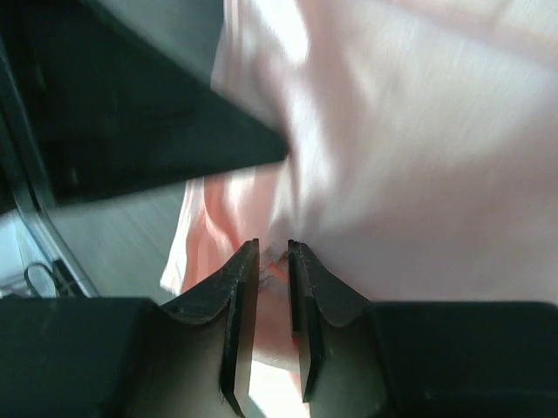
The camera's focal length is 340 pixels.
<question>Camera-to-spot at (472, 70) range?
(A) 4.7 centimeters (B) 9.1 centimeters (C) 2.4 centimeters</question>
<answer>(B)</answer>
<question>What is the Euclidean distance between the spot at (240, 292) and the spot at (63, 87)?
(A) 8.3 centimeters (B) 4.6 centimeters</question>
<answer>(A)</answer>
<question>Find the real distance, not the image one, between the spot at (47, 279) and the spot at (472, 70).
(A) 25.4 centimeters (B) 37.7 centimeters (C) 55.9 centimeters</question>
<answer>(C)</answer>
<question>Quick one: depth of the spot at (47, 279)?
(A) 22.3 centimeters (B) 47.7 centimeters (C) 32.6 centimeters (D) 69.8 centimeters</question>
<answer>(B)</answer>
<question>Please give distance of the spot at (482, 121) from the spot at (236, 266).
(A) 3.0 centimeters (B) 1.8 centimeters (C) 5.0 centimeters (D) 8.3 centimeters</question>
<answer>(D)</answer>
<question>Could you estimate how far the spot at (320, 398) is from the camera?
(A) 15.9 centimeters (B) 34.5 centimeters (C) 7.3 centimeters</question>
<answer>(C)</answer>
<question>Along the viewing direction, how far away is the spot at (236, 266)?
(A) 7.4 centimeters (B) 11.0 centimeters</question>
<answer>(B)</answer>
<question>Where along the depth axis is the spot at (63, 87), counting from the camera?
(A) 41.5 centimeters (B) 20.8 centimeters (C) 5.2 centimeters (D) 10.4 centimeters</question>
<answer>(D)</answer>
